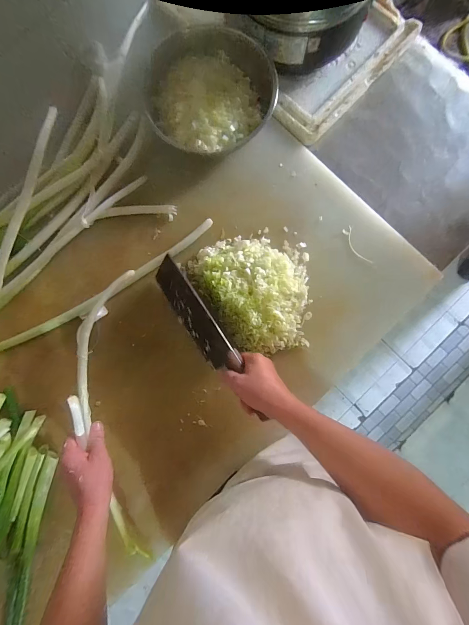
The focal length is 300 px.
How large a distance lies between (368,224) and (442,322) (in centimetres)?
102.4

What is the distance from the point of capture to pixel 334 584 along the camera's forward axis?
0.217m

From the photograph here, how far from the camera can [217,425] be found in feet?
1.763

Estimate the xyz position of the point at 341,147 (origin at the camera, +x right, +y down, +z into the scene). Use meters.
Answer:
(0.212, -0.328, 0.586)

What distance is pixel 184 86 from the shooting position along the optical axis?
1.704 ft

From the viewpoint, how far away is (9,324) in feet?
1.766

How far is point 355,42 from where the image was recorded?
578mm

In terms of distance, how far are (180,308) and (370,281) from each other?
366 millimetres

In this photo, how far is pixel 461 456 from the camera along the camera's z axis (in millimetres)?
1229

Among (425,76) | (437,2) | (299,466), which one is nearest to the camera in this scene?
(299,466)

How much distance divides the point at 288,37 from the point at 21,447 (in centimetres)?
85.2

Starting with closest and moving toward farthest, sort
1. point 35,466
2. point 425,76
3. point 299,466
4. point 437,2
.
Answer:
point 299,466 → point 35,466 → point 425,76 → point 437,2

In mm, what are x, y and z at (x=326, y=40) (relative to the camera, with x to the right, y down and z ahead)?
(161, -476, 517)

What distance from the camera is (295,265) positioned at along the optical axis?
1.800 feet

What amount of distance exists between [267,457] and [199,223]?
0.436 metres

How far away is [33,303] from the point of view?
1.770ft

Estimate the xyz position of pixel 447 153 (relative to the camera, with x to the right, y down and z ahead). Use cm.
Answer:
(41.4, -30.9, 57.4)

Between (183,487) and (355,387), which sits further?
(355,387)

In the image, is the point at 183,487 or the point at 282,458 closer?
the point at 282,458

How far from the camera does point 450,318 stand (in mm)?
1294

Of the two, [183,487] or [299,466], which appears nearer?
[299,466]

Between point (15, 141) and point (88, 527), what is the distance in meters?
0.687

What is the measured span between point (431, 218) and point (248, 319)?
0.410m
